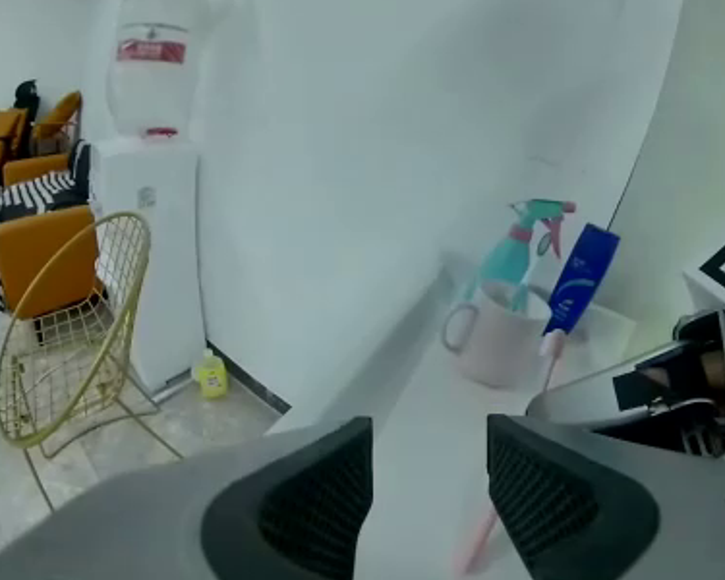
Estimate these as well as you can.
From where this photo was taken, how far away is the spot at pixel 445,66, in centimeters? I'd say 39.6cm.
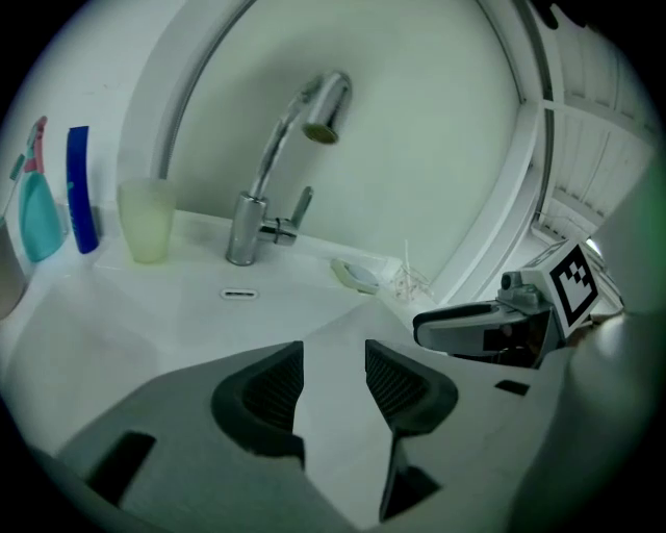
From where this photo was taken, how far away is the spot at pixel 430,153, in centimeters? I'd say 46.1cm.
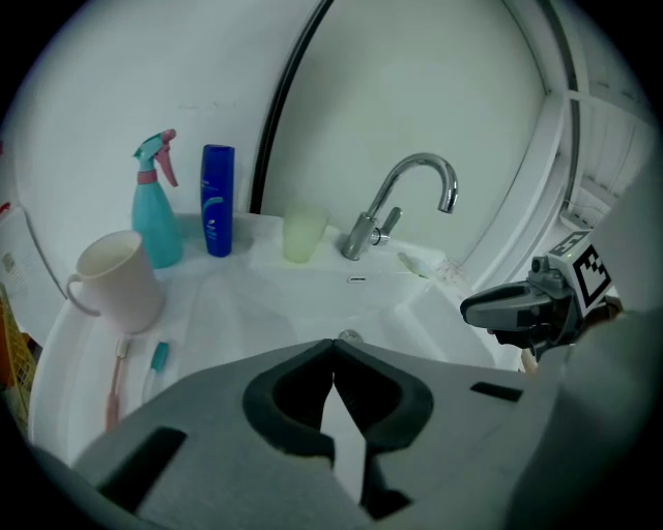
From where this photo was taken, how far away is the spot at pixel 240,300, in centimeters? I'd say 25.7cm.
